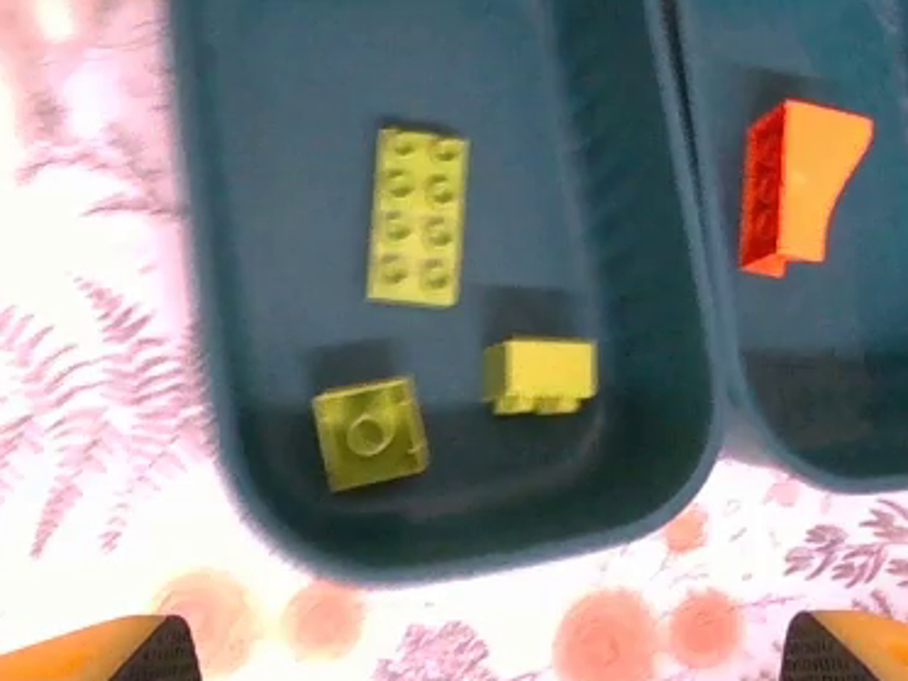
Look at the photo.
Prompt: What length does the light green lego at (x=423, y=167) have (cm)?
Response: approx. 6.4 cm

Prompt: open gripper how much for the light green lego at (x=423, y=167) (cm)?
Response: approx. 3.2 cm

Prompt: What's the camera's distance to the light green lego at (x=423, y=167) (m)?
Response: approx. 0.352 m

